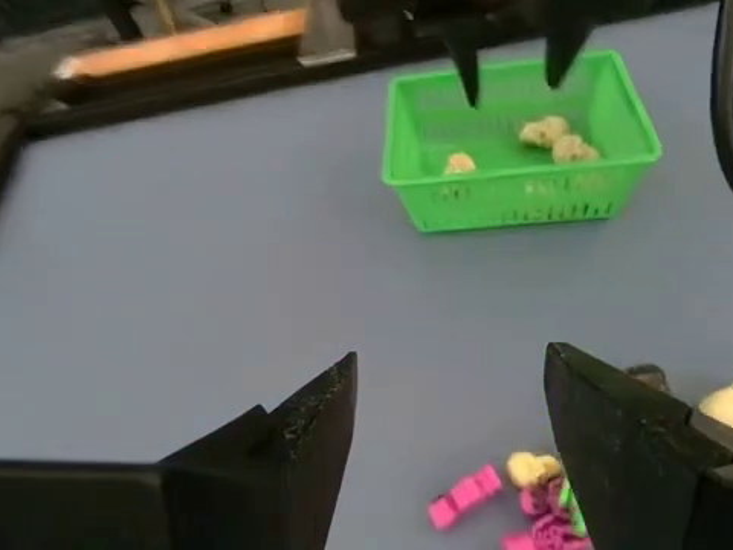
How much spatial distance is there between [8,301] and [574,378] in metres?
0.409

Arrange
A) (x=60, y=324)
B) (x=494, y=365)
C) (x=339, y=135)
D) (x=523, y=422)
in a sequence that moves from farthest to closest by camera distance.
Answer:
(x=339, y=135) → (x=60, y=324) → (x=494, y=365) → (x=523, y=422)

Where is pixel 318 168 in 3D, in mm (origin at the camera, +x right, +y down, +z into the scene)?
(-37, -83, 393)

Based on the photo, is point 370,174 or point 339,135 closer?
point 370,174

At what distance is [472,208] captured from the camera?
0.297 m

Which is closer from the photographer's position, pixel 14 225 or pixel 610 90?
pixel 610 90

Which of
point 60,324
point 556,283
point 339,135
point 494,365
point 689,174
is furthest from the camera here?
point 339,135

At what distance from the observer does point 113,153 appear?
1.537 feet

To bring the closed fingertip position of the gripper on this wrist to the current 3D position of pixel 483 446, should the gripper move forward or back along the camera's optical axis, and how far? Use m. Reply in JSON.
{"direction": "forward", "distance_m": 0.124}

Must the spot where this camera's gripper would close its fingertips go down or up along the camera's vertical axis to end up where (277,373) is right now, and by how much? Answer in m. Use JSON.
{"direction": "down", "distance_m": 0.036}

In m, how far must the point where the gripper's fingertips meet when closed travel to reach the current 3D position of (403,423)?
0.151

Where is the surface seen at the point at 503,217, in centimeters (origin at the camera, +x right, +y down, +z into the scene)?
(8.5, -3.6, 30.4)

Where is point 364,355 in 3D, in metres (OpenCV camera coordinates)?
(-0.001, 0.045, 0.278)

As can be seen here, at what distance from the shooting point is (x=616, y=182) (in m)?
0.272

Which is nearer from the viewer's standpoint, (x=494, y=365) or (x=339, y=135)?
(x=494, y=365)

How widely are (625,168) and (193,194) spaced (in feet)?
1.032

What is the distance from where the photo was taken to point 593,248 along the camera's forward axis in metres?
0.291

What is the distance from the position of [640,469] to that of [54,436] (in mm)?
316

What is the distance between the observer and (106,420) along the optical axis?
0.944 ft

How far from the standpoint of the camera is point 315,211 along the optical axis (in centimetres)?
36.2

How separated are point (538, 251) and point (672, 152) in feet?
0.420

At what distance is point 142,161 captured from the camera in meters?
0.451

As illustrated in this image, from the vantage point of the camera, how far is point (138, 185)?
42.8cm

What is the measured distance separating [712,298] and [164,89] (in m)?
0.511

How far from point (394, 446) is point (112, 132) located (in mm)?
428

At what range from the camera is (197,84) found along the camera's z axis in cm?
50.1

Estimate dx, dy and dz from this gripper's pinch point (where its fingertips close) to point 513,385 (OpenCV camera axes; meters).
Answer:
(0.059, 0.036, 0.140)
